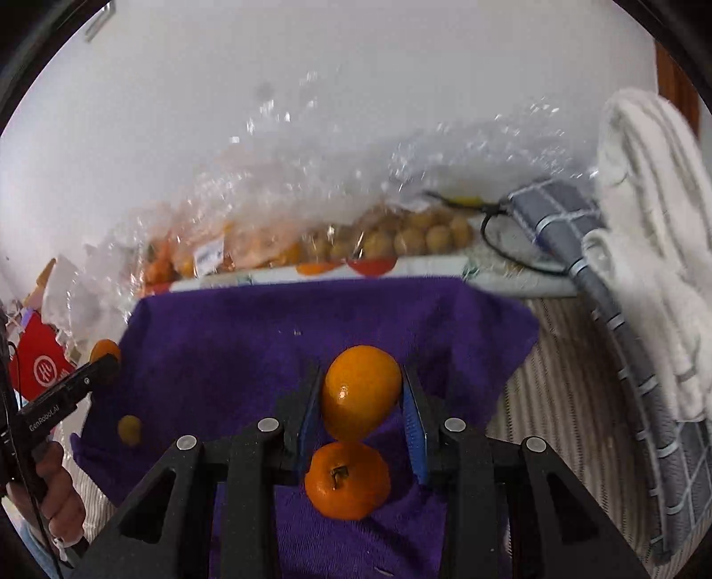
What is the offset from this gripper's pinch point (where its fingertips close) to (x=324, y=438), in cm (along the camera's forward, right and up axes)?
(1.3, -2.2, -4.1)

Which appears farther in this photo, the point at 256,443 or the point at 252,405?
the point at 252,405

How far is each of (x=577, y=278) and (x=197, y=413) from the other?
0.283 meters

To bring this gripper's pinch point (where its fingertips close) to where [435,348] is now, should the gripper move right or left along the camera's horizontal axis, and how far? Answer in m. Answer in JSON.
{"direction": "right", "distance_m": 0.042}

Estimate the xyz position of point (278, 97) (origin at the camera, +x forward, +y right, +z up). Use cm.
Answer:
(18.8, -7.5, 18.7)

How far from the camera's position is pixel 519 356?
14.9cm

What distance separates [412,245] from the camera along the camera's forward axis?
226 mm

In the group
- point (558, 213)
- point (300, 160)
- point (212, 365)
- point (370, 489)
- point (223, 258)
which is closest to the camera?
point (370, 489)

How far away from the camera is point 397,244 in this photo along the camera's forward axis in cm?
22.8

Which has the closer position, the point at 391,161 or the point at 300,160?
the point at 391,161

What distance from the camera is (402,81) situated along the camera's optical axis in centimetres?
16.6

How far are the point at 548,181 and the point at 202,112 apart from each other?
37.3 centimetres

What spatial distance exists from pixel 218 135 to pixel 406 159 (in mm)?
225

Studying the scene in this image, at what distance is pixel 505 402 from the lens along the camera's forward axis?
0.467ft

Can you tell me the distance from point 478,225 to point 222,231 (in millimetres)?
263

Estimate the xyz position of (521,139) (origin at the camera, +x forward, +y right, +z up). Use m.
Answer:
(0.139, 0.109, 0.112)

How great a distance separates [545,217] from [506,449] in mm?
164

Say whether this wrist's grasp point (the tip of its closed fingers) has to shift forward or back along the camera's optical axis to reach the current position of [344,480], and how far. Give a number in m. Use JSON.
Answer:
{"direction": "back", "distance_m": 0.030}

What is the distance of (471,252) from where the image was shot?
0.201 m

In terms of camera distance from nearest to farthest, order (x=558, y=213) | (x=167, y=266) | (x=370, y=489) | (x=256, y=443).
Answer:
(x=256, y=443)
(x=370, y=489)
(x=558, y=213)
(x=167, y=266)

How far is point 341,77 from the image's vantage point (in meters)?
0.165

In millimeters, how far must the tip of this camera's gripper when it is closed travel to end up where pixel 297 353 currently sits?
79

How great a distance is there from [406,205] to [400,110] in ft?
0.280

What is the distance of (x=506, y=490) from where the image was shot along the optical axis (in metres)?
0.061

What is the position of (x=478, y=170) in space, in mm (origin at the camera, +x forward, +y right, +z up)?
(181, 91, 103)

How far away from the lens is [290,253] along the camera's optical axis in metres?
0.245

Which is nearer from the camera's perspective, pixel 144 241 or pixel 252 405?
pixel 252 405
